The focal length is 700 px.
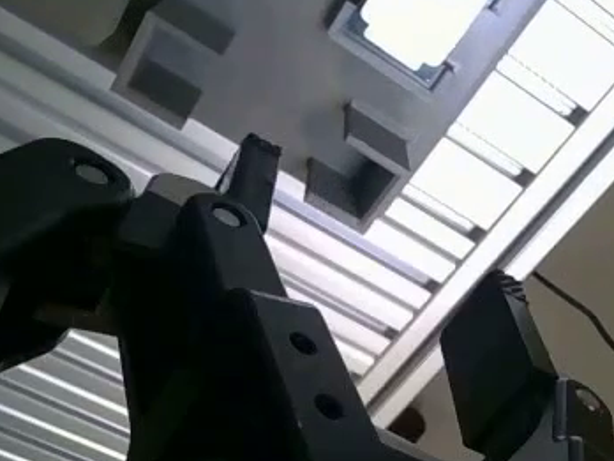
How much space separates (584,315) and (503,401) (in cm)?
134.1

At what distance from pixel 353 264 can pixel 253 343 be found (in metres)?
0.302

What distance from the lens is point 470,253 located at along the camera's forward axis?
14.78 inches

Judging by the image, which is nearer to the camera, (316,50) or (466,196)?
(316,50)

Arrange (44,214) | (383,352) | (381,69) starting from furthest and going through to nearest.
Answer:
(383,352) > (381,69) > (44,214)

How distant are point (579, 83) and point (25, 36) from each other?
25.8 cm

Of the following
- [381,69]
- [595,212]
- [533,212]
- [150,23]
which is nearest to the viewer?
[150,23]

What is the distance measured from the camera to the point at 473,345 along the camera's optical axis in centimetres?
14.5

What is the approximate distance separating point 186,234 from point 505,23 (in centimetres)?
24.7

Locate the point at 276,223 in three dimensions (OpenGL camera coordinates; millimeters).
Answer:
(-16, 3, -373)

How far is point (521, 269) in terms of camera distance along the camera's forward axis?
1.237ft

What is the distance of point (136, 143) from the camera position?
0.354 metres

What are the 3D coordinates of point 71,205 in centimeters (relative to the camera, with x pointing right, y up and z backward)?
(-3.2, 0.3, -9.7)

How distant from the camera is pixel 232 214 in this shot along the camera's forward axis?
11.2cm

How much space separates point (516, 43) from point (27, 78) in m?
0.229

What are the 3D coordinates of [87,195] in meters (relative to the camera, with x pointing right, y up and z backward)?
(-0.031, 0.005, -0.101)

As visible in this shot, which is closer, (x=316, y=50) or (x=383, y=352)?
(x=316, y=50)

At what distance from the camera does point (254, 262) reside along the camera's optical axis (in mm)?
98

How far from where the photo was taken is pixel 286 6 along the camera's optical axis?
310 millimetres

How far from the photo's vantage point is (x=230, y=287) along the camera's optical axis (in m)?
0.090

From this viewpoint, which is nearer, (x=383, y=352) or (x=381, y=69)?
(x=381, y=69)

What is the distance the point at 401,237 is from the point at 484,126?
74 mm

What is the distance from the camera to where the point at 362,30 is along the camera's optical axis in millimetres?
303
